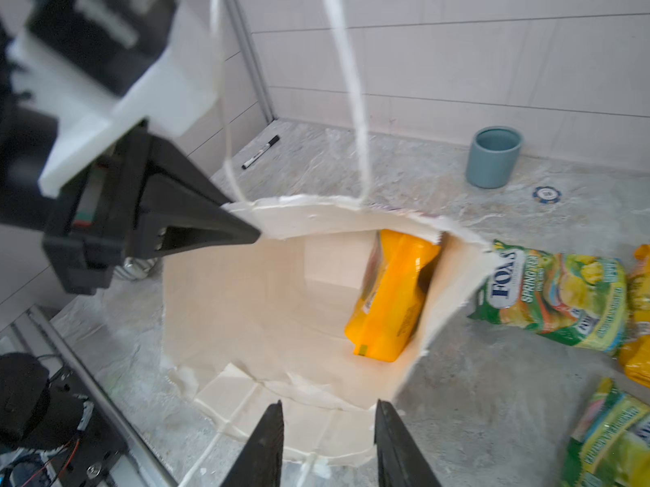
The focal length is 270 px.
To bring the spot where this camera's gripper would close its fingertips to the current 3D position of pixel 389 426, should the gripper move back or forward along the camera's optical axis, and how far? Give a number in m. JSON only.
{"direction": "back", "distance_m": 0.018}

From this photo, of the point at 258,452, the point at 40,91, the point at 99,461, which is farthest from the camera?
the point at 99,461

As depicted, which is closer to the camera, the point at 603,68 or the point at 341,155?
the point at 603,68

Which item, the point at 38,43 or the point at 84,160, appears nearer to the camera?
the point at 38,43

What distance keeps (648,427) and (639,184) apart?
0.380 meters

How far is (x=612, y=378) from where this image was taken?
29.4 cm

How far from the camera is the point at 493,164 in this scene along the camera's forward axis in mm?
467

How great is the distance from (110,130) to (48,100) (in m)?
0.018

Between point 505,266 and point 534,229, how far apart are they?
12.0cm

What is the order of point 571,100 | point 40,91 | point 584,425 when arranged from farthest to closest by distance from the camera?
point 571,100 → point 584,425 → point 40,91

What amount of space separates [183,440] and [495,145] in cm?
65.3

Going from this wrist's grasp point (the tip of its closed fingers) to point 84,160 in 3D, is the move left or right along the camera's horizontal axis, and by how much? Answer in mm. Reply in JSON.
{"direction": "left", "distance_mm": 96}

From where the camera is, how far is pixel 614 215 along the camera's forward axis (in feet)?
1.370

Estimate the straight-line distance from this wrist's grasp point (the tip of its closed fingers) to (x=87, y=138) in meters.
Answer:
0.128

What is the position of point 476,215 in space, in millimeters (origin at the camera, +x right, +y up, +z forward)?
(262, 43, 472)

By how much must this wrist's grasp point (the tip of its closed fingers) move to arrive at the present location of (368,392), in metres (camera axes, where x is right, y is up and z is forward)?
(0.045, -0.089, 0.184)

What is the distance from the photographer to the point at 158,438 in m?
0.351

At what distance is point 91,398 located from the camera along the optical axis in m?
0.400

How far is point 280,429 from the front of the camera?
0.079 meters

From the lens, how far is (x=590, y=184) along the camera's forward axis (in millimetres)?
463

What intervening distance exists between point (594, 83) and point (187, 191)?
0.618 m

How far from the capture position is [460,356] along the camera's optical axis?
33.8 centimetres

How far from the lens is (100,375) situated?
0.429 metres

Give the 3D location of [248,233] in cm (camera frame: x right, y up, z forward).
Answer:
(-5.3, 0.5, 19.0)

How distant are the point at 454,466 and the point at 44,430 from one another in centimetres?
48.4

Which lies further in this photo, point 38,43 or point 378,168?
point 378,168

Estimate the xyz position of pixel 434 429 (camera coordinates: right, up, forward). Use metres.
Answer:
(0.125, -0.198, 0.295)
